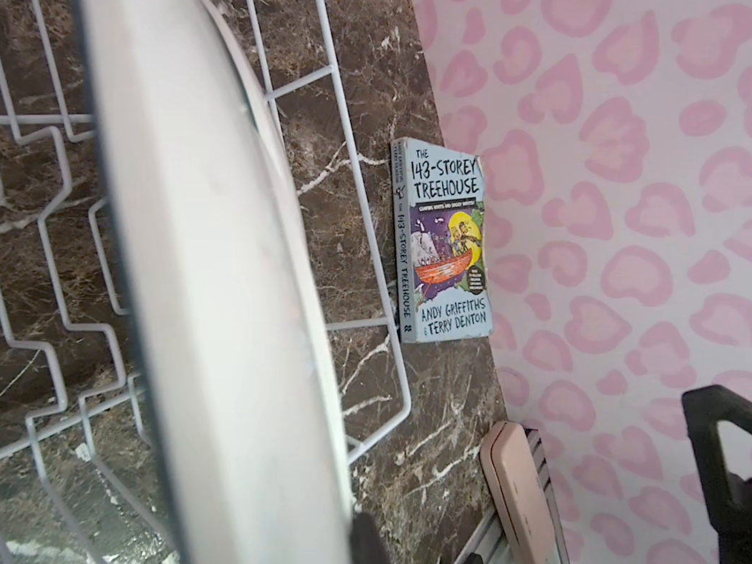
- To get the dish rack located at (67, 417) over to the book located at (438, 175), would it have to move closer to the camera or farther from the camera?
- farther
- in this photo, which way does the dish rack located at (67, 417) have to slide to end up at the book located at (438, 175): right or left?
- right
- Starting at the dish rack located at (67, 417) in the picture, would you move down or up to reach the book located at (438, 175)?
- up
